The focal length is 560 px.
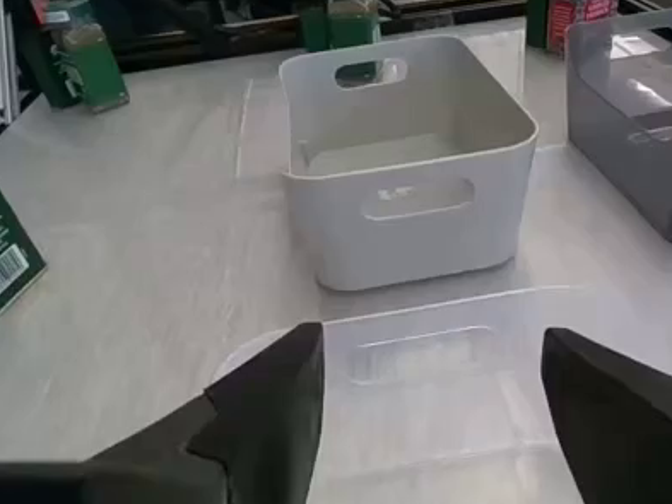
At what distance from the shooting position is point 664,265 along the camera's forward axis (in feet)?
1.014

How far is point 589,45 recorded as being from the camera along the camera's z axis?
41.7 cm

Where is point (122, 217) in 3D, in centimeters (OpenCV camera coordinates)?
(-16.5, -2.7, 44.2)

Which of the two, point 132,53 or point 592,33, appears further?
point 132,53

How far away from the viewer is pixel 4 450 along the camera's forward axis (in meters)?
0.279

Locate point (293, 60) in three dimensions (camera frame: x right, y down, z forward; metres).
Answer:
(-0.031, -0.145, 0.420)

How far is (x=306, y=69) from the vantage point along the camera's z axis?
428 mm

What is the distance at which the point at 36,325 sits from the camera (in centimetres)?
35.2

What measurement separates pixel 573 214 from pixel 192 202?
28.8 cm

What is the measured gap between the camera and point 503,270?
0.328 meters

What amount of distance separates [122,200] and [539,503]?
0.386 metres

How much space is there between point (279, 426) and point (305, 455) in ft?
0.056

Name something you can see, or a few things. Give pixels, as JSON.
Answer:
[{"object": "clear bin", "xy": [430, 376]}]

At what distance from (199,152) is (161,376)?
0.882ft

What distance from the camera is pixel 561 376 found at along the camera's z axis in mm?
92

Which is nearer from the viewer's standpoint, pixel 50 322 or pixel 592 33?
pixel 50 322

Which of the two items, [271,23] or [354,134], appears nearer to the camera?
[354,134]

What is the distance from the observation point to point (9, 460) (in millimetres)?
274
